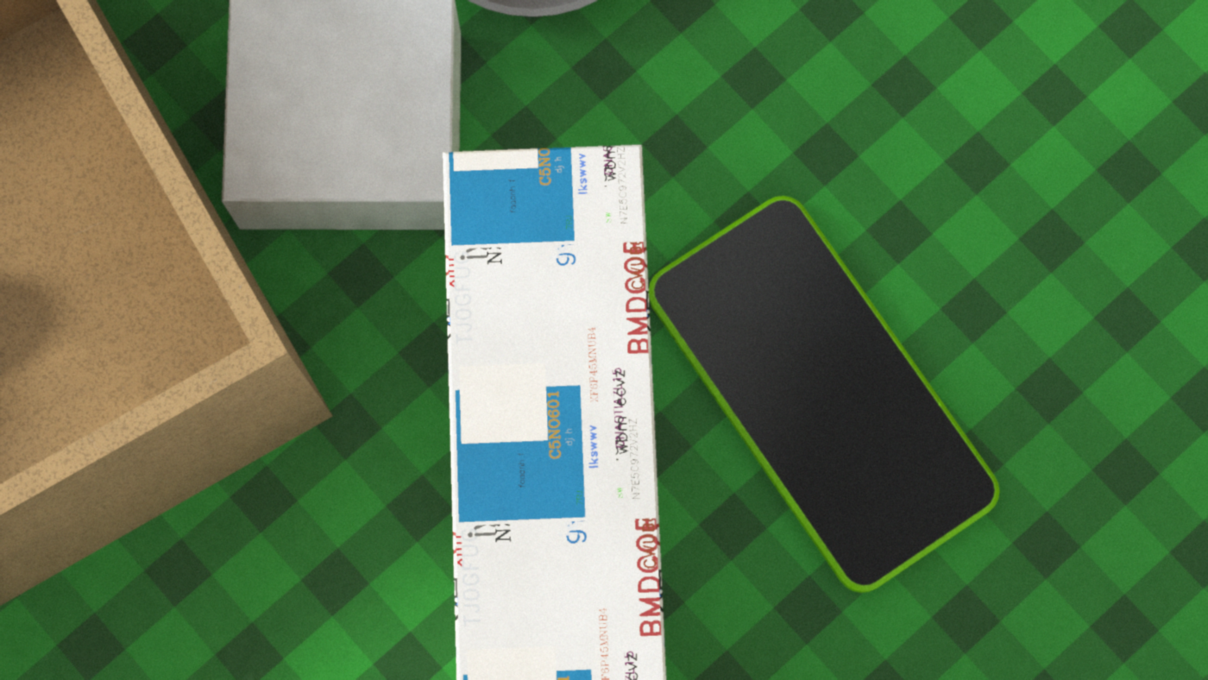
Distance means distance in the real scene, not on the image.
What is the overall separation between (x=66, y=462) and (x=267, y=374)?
6.8cm

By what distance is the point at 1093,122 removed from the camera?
830mm

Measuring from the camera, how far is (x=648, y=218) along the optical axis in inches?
32.38

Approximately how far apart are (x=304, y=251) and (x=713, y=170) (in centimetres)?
15.8

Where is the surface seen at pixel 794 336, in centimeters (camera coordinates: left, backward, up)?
(-7.0, -80.5, 0.1)

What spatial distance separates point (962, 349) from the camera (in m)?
0.812

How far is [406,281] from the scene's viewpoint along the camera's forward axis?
0.817 metres

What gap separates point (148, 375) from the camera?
2.646 feet

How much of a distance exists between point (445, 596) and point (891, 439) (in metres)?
0.173

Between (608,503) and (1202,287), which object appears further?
(1202,287)

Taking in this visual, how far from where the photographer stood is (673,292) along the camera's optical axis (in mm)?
808

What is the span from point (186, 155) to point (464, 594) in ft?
0.971

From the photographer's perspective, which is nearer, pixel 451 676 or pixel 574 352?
pixel 574 352

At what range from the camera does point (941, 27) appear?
0.838 metres

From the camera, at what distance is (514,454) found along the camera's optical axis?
0.603 meters

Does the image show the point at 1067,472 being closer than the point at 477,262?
No

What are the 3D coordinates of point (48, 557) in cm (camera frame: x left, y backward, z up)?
(19.5, -76.5, -7.6)

